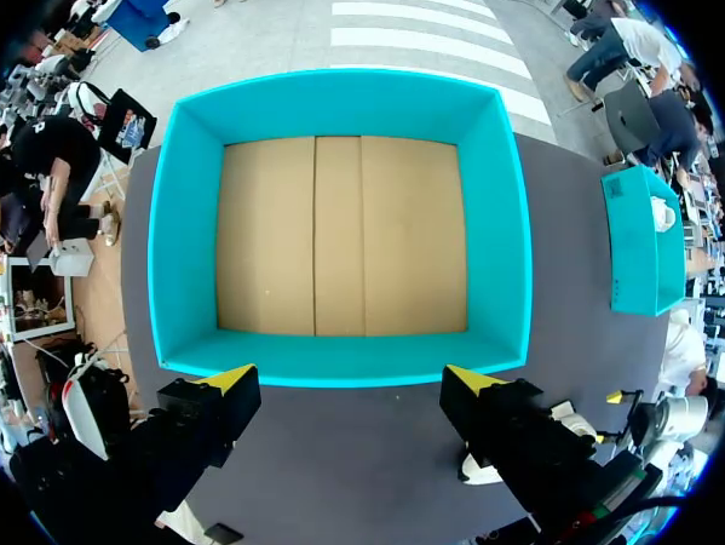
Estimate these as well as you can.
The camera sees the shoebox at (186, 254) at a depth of 9.9 inches.
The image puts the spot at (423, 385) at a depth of 13.5 inches.
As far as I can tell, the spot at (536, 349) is 14.0 inches from the camera.
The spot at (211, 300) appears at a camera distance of 12.1 inches.
